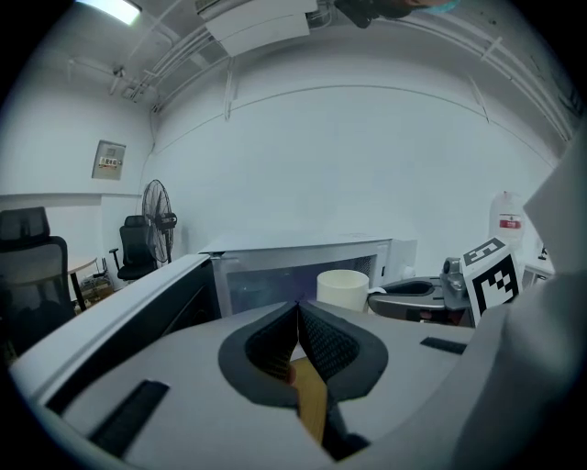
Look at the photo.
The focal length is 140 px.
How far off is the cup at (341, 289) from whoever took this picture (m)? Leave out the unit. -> 0.169
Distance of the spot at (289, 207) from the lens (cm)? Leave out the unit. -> 96.4
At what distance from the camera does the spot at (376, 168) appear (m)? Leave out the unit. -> 0.781
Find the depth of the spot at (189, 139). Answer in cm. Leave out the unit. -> 118.0
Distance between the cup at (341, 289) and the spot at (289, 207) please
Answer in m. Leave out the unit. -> 0.844
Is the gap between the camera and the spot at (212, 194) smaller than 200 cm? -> yes
